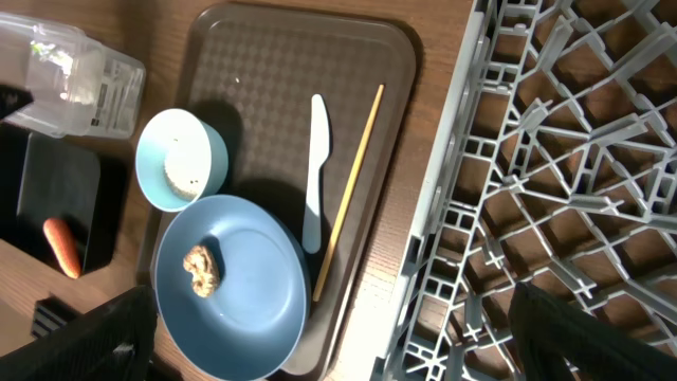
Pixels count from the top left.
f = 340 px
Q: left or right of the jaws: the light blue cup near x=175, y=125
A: Left, that's it.
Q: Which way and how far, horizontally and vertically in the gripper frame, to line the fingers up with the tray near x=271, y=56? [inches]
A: The sideways and vertical offset from the gripper's axis to the tray near x=271, y=56 is 3.1 in left and 1.8 in up.
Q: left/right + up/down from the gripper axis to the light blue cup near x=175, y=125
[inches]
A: Move the gripper 8.0 in left and 1.4 in down.
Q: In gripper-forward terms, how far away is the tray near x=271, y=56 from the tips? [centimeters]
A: Close to 35.7 cm.
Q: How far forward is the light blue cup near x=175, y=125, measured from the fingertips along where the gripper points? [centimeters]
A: The light blue cup near x=175, y=125: 35.1 cm.
